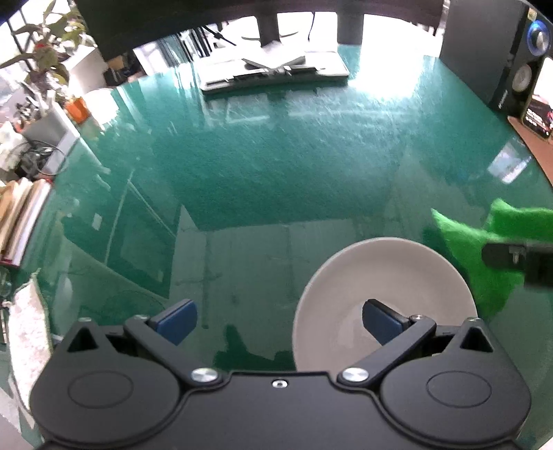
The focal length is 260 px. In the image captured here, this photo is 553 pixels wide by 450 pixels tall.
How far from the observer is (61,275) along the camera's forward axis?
0.213 m

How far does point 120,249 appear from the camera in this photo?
22.0 centimetres

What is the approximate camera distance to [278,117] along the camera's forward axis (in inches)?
11.18

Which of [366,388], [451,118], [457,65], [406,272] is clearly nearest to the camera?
[366,388]

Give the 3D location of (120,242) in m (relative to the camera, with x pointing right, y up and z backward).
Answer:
(-0.162, -0.004, -0.223)

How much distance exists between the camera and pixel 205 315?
185 mm

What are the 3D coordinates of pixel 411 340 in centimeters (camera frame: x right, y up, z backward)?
(4.4, -3.4, -7.3)

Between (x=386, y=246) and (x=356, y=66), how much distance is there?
1.173 ft

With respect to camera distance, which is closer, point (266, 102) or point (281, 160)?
point (281, 160)

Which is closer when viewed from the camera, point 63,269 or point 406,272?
point 406,272

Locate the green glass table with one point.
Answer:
(259, 172)

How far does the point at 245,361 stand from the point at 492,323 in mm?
208

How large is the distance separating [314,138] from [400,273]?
176 mm

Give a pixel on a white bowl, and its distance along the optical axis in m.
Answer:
(380,277), 0.154 m

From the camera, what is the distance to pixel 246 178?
0.797 feet

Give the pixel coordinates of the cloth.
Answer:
(469, 245)

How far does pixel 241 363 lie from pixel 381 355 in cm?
12.7

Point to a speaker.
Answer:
(490, 52)

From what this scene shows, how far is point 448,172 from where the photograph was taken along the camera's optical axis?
0.752 feet

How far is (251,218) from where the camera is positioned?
0.221 meters

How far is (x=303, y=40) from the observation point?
37.5 centimetres
